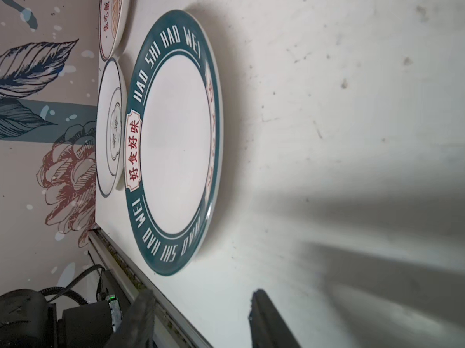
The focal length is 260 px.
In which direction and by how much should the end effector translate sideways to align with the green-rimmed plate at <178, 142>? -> Probably 16 mm left.
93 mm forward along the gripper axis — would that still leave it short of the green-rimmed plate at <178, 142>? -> yes
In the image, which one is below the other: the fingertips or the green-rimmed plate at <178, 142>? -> The fingertips appear below the green-rimmed plate at <178, 142> in the image.
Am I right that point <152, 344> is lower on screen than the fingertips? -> Yes.
